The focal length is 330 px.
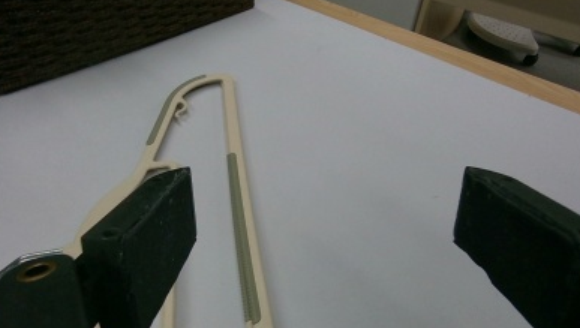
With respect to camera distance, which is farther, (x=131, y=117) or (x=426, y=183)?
(x=131, y=117)

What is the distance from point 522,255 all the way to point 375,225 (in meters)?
0.183

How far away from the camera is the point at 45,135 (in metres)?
0.319

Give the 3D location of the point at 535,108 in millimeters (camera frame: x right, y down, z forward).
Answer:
(278, -63, 360)

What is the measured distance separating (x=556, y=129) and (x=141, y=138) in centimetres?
42.6

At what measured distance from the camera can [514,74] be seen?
0.448m

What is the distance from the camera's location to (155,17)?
0.427 m

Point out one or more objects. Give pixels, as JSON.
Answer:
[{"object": "hanger", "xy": [234, 178]}]

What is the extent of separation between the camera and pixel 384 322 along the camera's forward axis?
20.4 cm

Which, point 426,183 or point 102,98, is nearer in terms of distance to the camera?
point 426,183

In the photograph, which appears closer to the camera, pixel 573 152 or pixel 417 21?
pixel 573 152

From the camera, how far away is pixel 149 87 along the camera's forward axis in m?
0.378

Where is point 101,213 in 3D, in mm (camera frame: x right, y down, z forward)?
(-147, 39, 256)

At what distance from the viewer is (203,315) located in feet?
0.677

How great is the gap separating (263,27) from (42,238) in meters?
0.386

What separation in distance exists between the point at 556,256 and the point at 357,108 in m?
0.303

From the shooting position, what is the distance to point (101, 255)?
0.065 m

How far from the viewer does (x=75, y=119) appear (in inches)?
13.25
